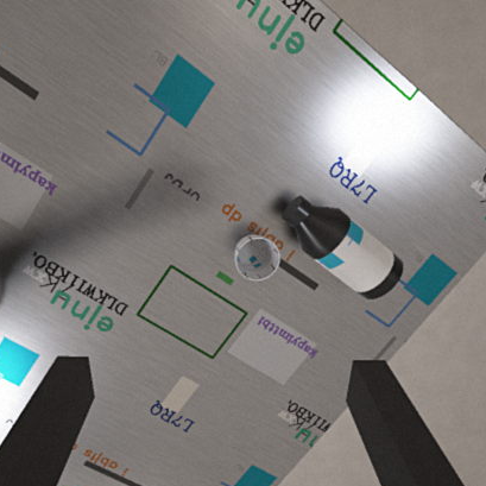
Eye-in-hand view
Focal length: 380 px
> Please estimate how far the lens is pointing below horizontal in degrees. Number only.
73
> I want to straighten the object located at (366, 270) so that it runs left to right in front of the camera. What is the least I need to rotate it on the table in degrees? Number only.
38
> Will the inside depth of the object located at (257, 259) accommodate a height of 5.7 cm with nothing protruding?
no
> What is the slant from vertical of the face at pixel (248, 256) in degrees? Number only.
89
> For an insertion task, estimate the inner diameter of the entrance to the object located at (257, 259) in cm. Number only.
4.4
